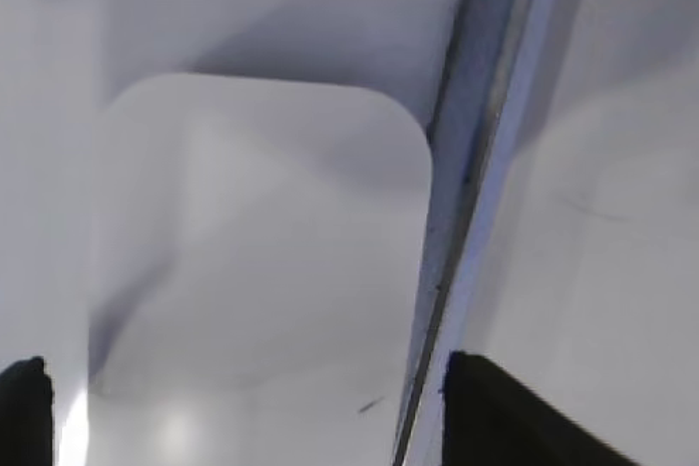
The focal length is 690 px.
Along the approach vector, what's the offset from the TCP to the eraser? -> 19 mm
